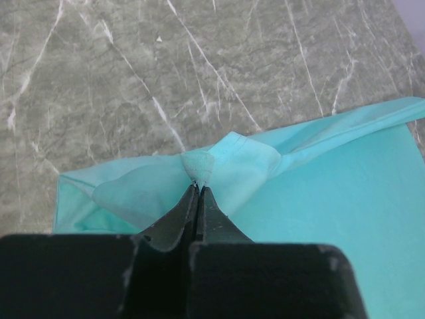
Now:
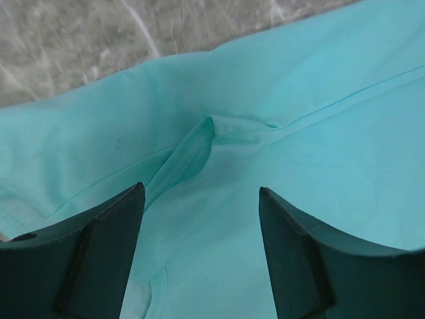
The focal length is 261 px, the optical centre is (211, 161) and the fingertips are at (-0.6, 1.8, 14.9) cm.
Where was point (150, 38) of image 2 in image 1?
[182, 145]
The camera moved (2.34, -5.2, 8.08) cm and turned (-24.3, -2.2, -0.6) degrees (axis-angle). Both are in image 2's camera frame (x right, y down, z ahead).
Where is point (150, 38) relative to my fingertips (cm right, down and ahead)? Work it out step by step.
Match in image 1: (182, 145)
Lens distortion: small
Without the rotation = (182, 145) rotated by (24.3, 2.2, 0.6) degrees = (190, 23)
Disparity in x = 190 - 150 = 40 px
Pixels from centre = 190 - 211 = -21 px
Depth = (focal length * move right - pixels from centre * move ahead) / disparity = (261 * 2.34 - (-21) * 8.08) / 40 = (610.74 - (-169.68)) / 40 = 780.42 / 40 = 19.5 cm
Right of the camera = (x - centre x) * depth / focal length = (150 - 211) * 19.5 / 261 = -4.6 cm
Down from the camera = (y - centre y) * depth / focal length = (38 - 161) * 19.5 / 261 = -9.2 cm
Offset = (right, down, depth) - fingertips = (-4.6, -9.2, 19.5) - (-0.6, 1.8, 14.9) = (-4.0, -11.0, 4.6) cm
Is that point where the fingertips would close? no
